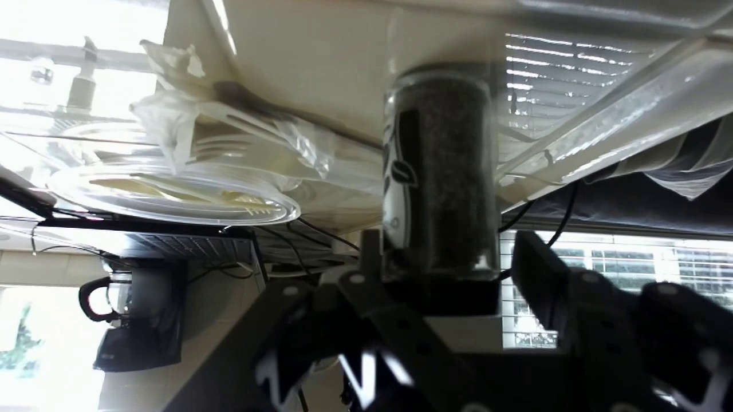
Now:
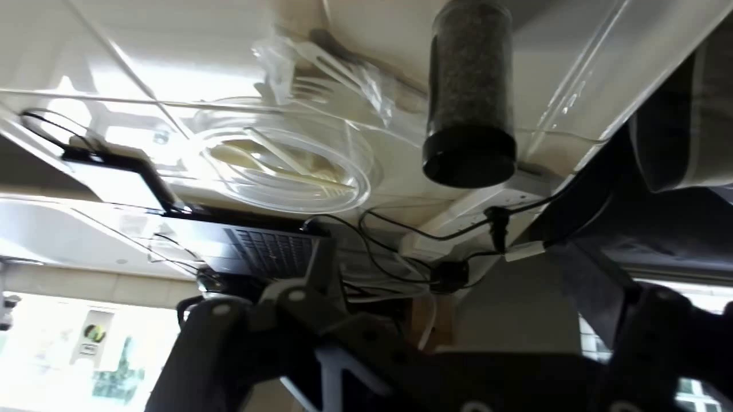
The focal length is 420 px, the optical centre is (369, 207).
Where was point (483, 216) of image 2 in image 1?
hidden
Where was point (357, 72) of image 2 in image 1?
[283, 128]
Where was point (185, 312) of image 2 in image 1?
[91, 297]
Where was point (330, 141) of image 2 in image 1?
[249, 179]
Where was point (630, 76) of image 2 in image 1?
[612, 141]
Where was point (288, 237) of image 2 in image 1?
[205, 238]
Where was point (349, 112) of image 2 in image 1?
[274, 163]
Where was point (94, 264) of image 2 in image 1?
out of view
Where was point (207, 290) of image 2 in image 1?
[114, 271]
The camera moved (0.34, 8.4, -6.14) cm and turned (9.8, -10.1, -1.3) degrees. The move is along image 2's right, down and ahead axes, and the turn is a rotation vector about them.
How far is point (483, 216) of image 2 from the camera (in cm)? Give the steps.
Match in image 1: hidden, so can't triangulate
Estimated depth: about 46.8 cm
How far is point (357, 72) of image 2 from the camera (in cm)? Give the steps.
Match in image 1: (283, 128)
Lens distortion: small
With the camera's turn undone = (283, 128) rotated by (-9.8, 10.1, 1.3) degrees = (360, 201)
Parallax in y = 201 - 72 = 129 px
Pixels from centre = 201 - 207 = -6 px
Depth = (focal length * move down - pixels from centre * move ahead) / parallax = (420 * 8.4 - (-6) * (-6.14)) / 129 = (3528 - 36.84) / 129 = 3491.16 / 129 = 27.1 cm
